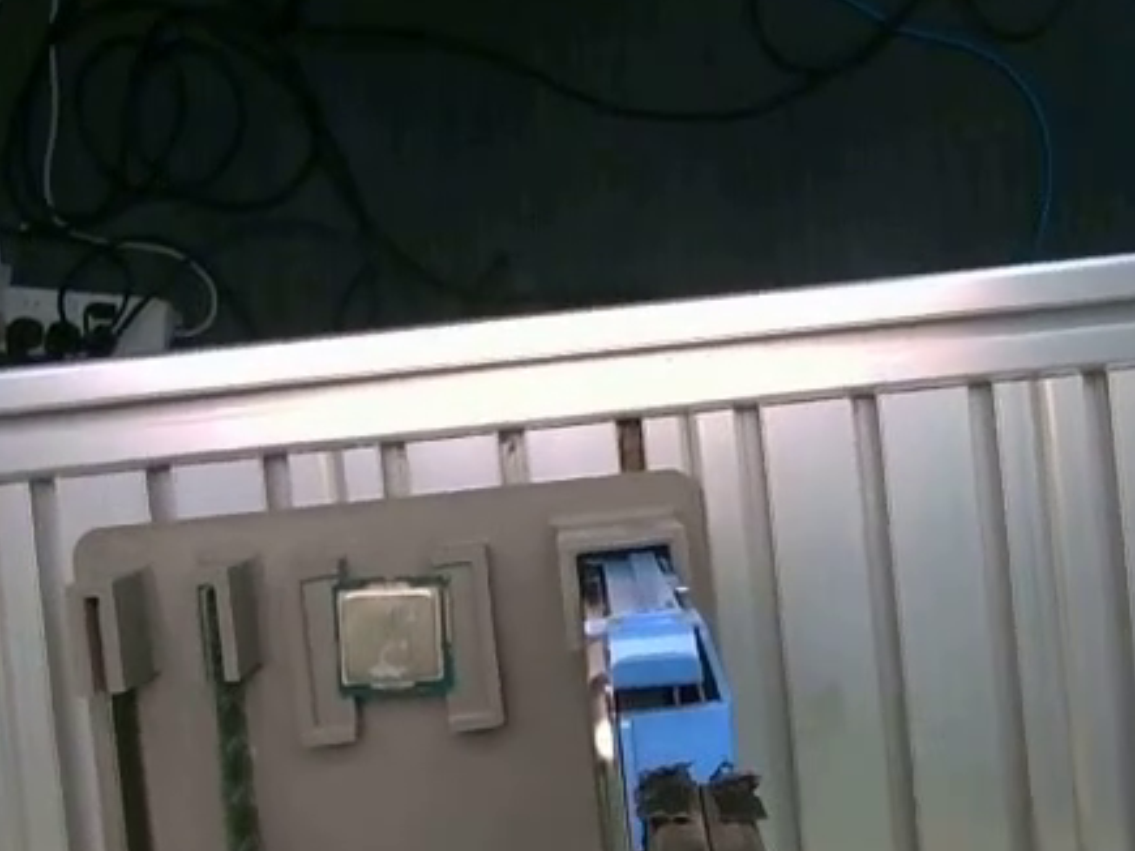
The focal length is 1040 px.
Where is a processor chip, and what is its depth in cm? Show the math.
Location: (392, 622)
Endpoints: (388, 580), (396, 692)
Apparent size = sqrt((396 - 388)^2 + (692 - 580)^2) = 112 px
True size ≈ 3.6 cm
Distance from the camera = focal length * true size / apparent size = 1040 * 3.6 / 112 = 33.4 cm
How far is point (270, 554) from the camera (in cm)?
33.6
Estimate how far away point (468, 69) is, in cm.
116.0
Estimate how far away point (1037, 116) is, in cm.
117.9
